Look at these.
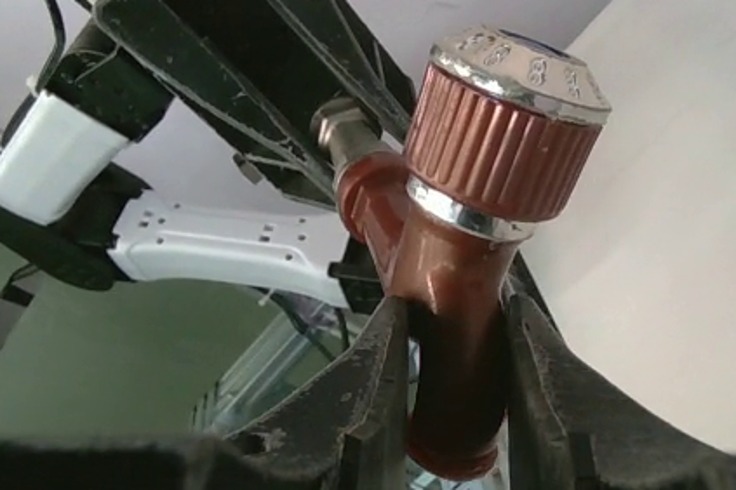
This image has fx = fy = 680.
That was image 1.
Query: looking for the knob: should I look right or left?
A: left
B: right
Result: B: right
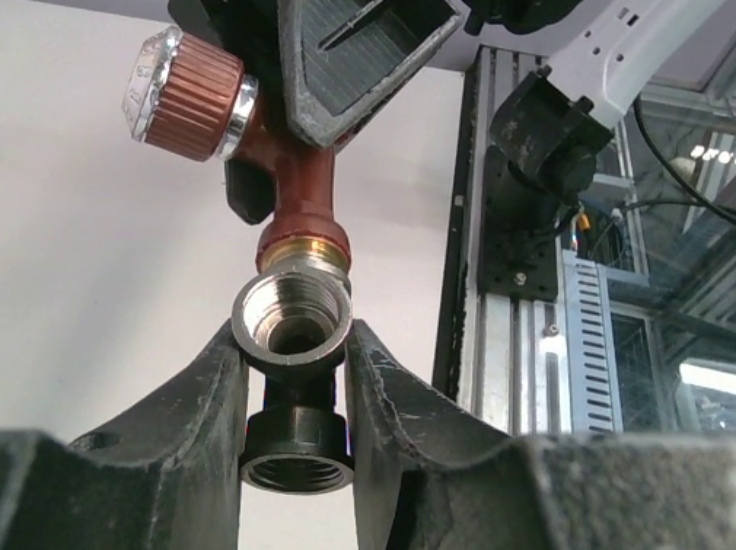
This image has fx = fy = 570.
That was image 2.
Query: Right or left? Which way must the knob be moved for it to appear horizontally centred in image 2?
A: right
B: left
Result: A: right
